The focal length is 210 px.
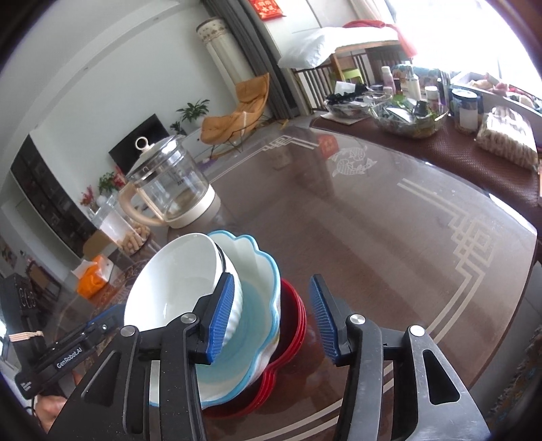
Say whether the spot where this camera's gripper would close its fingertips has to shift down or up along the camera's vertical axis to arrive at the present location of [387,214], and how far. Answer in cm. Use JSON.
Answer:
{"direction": "up", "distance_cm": 5.0}

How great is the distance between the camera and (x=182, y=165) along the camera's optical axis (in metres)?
0.41

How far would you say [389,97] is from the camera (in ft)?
1.74

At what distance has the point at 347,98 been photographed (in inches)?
24.36

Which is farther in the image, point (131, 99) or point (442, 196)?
point (131, 99)

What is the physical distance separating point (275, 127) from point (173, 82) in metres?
1.56

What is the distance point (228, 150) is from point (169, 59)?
1.69 m

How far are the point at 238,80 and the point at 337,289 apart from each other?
275.9 cm

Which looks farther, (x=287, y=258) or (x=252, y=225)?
(x=252, y=225)

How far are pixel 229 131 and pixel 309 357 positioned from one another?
1.86 m

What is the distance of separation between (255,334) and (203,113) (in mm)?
2922

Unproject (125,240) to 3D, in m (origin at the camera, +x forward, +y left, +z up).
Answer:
(0.465, 0.382, -0.043)

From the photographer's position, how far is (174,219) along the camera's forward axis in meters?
0.45

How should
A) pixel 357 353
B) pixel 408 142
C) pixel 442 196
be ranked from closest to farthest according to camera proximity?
pixel 357 353 < pixel 442 196 < pixel 408 142

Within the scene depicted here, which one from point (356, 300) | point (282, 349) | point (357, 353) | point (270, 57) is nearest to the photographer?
point (357, 353)

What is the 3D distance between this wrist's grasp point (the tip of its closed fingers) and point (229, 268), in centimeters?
3.1

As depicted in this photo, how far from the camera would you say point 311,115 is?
2149 mm

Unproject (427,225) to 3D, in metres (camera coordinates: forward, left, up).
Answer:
(0.202, -0.195, -0.002)

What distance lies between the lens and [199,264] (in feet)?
0.56

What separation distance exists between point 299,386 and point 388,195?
267mm

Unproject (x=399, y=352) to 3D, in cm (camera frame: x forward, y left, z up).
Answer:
(5.9, -5.2, -5.1)

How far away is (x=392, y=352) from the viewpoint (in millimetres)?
60

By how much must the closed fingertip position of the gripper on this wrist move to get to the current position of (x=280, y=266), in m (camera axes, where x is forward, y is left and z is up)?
(0.136, -0.016, -0.017)

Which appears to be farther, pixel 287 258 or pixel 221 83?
pixel 221 83

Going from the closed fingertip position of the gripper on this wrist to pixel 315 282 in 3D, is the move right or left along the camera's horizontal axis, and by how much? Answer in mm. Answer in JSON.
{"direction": "right", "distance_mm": 24}

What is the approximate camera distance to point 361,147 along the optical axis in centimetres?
37.7

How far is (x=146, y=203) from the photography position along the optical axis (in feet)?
1.47
